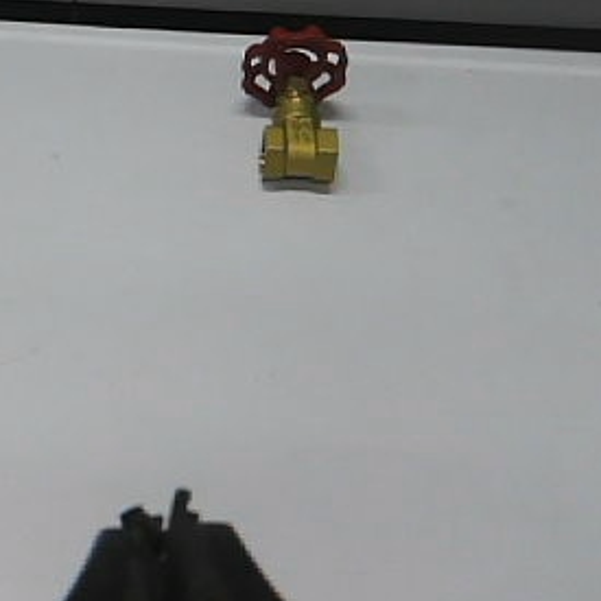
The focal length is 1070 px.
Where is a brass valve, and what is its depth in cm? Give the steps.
Pixel: (296, 71)
Edges: (290, 179), (296, 32)
Span in the image = √((296 - 290)² + (179 - 32)²) = 147 px
Physical span ≈ 7.2 cm
Depth = focal length · physical span / span in the image = 1070 · 7.2 / 147 = 52.4 cm
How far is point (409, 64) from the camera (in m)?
0.58
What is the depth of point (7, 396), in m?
0.41
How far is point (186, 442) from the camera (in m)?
0.40
